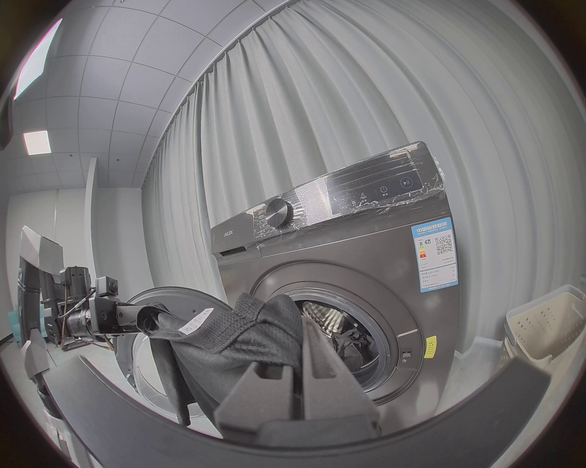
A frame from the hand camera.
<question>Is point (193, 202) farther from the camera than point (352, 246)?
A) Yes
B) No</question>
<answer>A</answer>
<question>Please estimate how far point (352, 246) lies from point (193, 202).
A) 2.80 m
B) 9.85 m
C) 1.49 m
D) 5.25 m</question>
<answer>C</answer>
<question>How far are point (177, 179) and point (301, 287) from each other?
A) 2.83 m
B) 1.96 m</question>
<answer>B</answer>
